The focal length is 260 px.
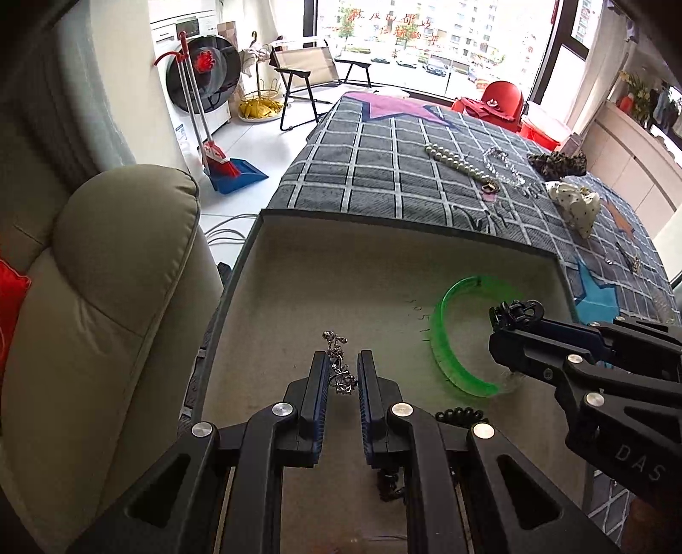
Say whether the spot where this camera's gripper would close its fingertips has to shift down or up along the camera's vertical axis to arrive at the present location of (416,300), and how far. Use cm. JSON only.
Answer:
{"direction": "up", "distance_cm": 3.0}

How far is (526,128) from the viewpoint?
1224mm

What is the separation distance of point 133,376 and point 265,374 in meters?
0.294

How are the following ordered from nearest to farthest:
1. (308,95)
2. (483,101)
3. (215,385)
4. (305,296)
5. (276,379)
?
(215,385) → (276,379) → (305,296) → (308,95) → (483,101)

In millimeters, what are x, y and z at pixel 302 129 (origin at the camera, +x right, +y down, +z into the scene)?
(-248, -981, 1361)

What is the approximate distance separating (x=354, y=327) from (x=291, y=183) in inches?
5.73

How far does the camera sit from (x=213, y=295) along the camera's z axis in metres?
0.431

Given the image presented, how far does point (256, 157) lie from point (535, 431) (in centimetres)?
144.8

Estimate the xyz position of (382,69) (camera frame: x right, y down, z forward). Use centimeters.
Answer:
(28.0, -161.5, 139.0)

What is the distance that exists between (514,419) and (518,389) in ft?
0.063

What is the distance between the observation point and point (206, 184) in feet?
3.493

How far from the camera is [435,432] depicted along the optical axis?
67 millimetres

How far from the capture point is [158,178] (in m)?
0.295

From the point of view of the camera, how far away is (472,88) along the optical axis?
1.355m

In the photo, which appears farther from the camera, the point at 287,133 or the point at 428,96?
the point at 428,96

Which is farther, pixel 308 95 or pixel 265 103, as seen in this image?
pixel 265 103

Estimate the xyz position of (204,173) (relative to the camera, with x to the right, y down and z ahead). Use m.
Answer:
(-0.625, -0.531, 0.975)

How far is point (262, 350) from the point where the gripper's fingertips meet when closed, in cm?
4.4

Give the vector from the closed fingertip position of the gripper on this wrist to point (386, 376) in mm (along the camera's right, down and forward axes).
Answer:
(22, 9, 1)

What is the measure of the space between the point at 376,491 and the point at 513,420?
8.8 cm

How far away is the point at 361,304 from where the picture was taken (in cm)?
15.2

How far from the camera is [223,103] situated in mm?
1264

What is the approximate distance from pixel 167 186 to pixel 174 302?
17.1 cm

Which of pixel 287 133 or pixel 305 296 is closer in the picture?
pixel 305 296

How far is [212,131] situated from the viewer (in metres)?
1.280

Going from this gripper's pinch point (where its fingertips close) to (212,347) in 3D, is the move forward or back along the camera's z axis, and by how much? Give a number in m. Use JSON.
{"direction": "back", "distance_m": 0.022}

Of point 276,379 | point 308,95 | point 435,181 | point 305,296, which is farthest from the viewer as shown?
point 308,95
